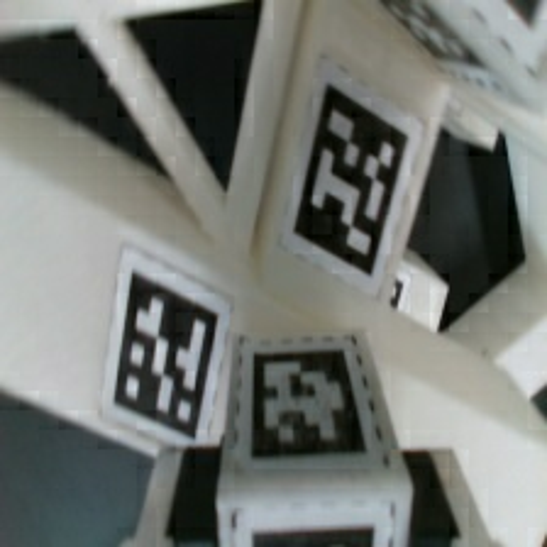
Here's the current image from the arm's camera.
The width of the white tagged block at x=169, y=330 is 0.026 m.
